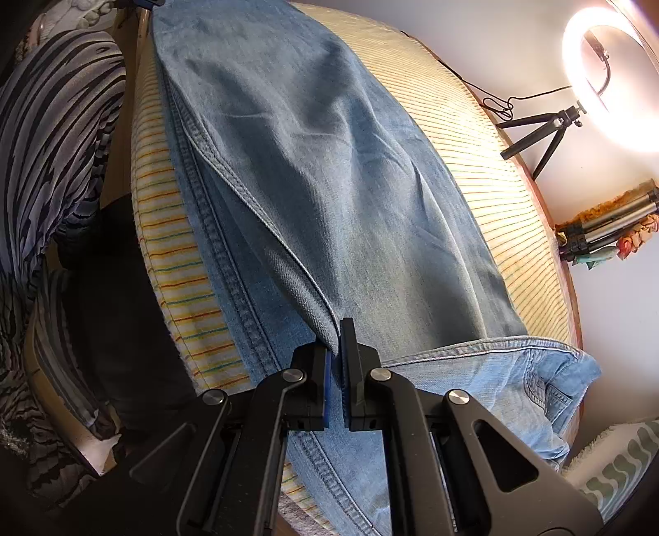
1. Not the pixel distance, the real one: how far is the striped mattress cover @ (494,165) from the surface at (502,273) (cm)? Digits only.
18.2
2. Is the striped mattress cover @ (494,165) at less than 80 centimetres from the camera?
Yes
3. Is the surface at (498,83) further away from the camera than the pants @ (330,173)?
Yes
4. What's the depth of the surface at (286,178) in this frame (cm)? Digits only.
13.6
